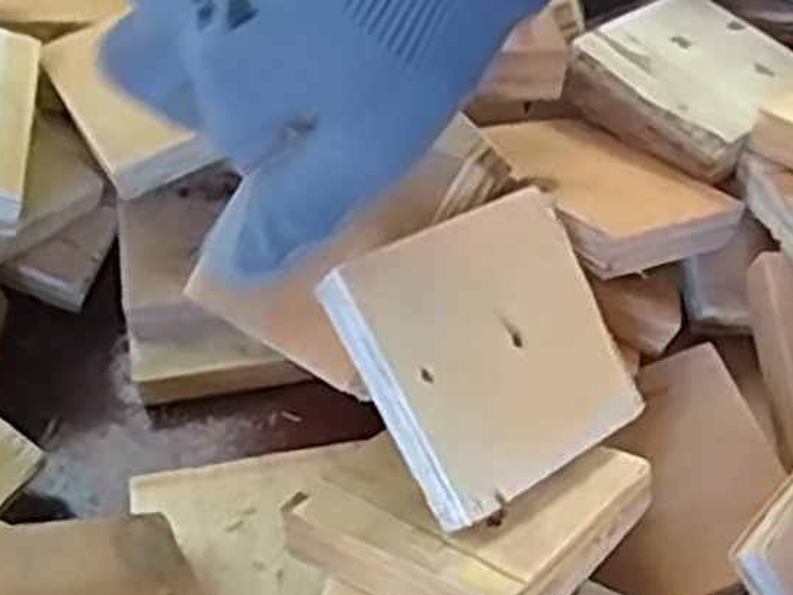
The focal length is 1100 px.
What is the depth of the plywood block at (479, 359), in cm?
35.0
